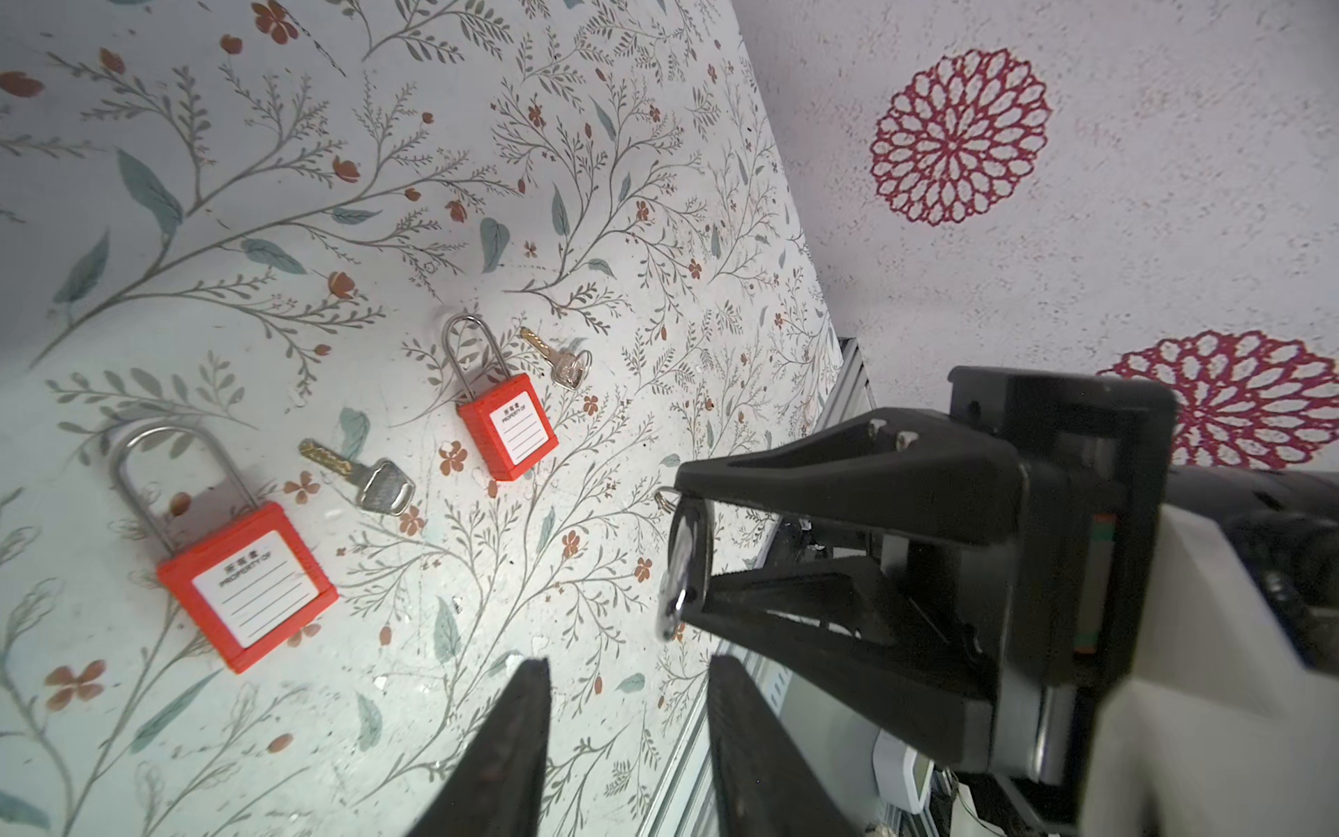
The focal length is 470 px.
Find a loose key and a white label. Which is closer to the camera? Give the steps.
Loose key: at (358, 478), depth: about 21.8 cm
White label: at (250, 579), depth: about 17.3 cm
Depths: 17.3 < 21.8
Closer to the camera: white label
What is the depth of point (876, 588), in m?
0.155
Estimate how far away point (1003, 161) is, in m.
0.528
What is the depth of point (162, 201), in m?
0.179
